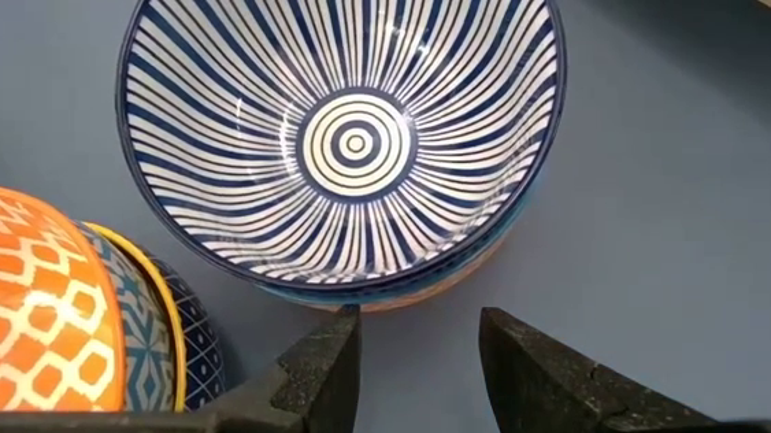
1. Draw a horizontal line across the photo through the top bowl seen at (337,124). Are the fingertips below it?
Yes.
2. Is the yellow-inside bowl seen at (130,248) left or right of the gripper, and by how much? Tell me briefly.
Roughly 3.5in left.
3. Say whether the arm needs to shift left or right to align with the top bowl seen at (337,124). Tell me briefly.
My answer: left.
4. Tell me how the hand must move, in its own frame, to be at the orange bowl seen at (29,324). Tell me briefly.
That's 5.4in left, 1.0in down and 1.7in forward.
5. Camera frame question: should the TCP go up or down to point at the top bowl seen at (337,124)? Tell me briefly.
Direction: up.
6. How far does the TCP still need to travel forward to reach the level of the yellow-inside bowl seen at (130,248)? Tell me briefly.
Close to 1.4in.
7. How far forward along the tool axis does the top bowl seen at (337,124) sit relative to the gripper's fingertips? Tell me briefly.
3.0in or so.
